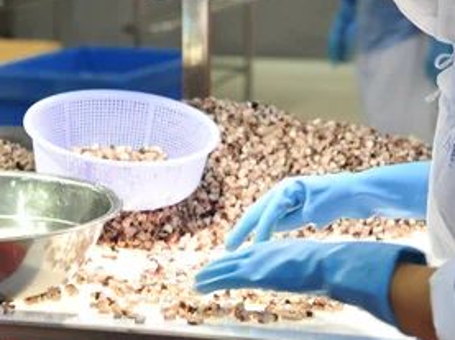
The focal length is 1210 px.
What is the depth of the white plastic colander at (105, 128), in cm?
228.3
